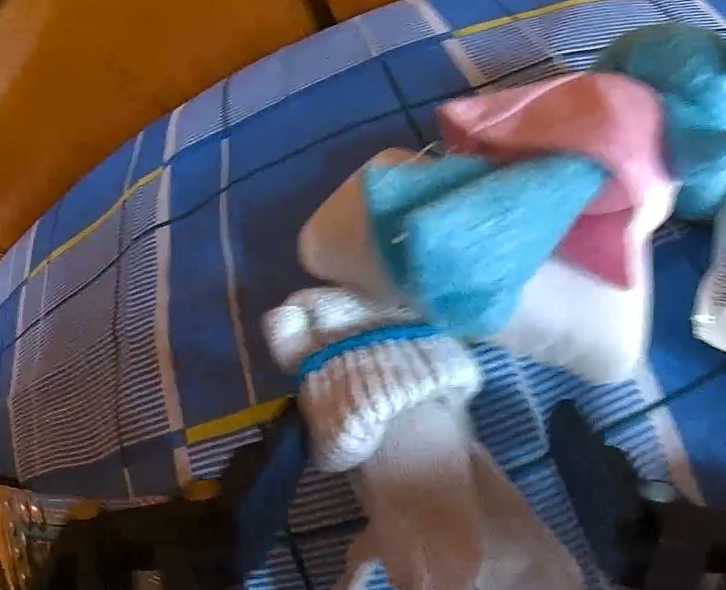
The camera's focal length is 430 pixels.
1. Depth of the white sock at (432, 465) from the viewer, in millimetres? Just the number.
99
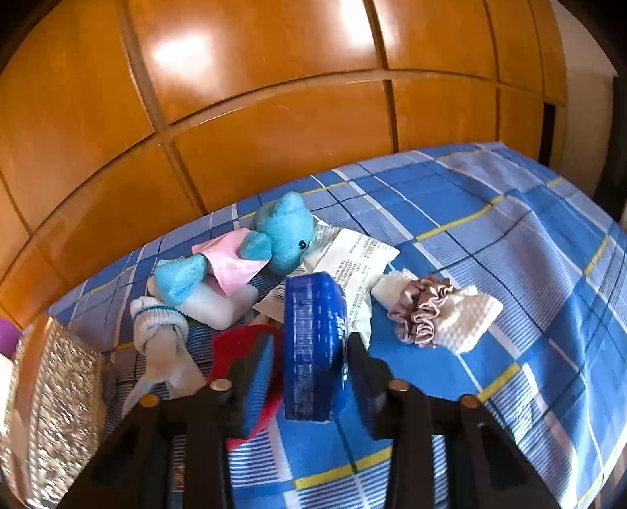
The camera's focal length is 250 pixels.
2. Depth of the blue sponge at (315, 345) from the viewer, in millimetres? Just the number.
109
